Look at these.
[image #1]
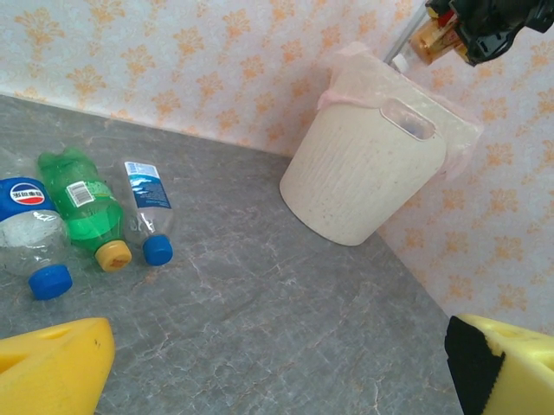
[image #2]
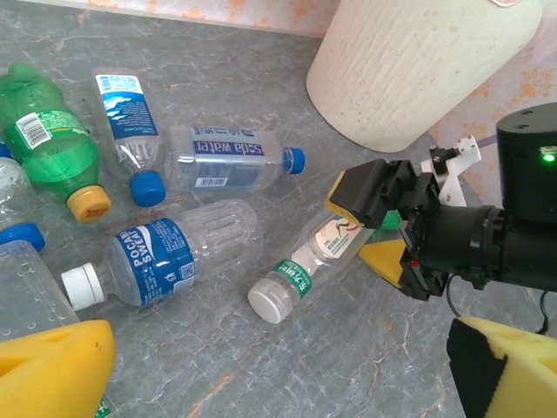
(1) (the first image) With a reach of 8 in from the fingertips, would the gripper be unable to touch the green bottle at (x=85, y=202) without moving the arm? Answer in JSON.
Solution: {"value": true}
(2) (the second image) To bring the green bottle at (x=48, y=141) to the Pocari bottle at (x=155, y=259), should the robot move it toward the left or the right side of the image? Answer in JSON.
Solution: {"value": "right"}
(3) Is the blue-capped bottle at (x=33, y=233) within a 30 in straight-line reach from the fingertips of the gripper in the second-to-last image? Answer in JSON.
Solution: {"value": true}
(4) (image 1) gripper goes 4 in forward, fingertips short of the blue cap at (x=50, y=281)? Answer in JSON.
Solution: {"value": true}
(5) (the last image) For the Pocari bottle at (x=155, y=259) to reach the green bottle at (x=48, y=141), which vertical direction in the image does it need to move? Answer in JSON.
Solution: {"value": "up"}
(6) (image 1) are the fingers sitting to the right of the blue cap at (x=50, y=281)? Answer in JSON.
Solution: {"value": true}
